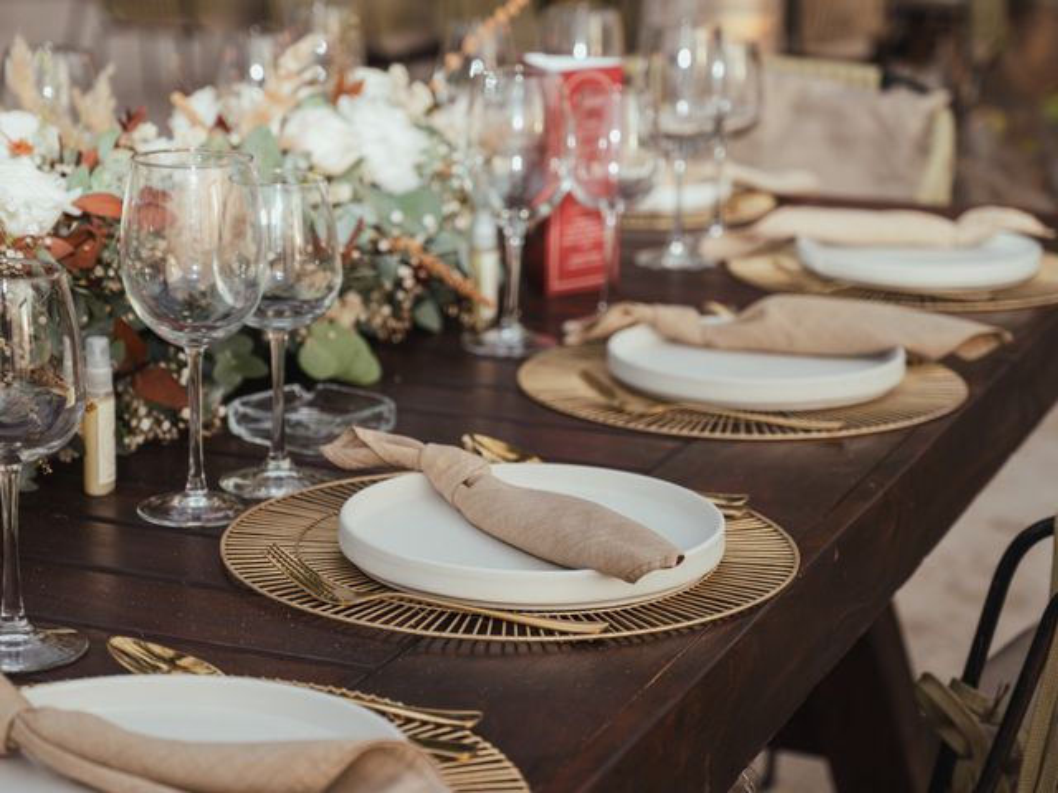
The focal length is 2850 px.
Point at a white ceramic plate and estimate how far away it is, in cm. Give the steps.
Pixel: (508, 572)
Edges: (339, 542), (723, 536)
Apparent span = √((723 − 339)² + (542 − 536)²) = 384 px
Actual span ≈ 24.8 cm
Depth = focal length × actual span ÷ apparent span = 2850 × 24.8 ÷ 384 = 184.1 cm
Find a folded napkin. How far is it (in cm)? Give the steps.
Pixel: (805, 327)
Edges: (567, 324), (1007, 334)
Apparent span = √((1007 − 567)² + (334 − 324)²) = 440 px
Actual span ≈ 37.2 cm
Depth = focal length × actual span ÷ apparent span = 2850 × 37.2 ÷ 440 = 241.0 cm
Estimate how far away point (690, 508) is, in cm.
189.6
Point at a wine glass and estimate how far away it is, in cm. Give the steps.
Pixel: (190, 284)
Edges: (190, 149), (194, 522)
Apparent span = √((194 − 190)² + (522 − 149)²) = 373 px
Actual span ≈ 24.4 cm
Depth = focal length × actual span ÷ apparent span = 2850 × 24.4 ÷ 373 = 186.4 cm
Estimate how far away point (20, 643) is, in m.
1.688
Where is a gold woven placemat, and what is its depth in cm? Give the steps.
Pixel: (319, 550)
Edges: (225, 560), (771, 595)
Apparent span = √((771 − 225)² + (595 − 560)²) = 547 px
Actual span ≈ 35.3 cm
Depth = focal length × actual span ÷ apparent span = 2850 × 35.3 ÷ 547 = 183.9 cm
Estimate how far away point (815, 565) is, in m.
1.894
